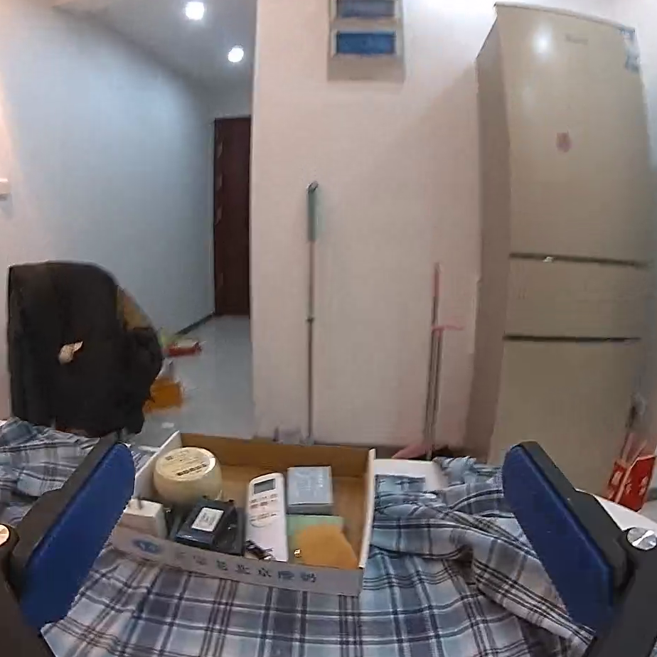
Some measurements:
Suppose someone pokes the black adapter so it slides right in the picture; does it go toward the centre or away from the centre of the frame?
Toward the centre
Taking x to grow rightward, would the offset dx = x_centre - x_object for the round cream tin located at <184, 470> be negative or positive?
Positive
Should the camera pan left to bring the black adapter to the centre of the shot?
Yes
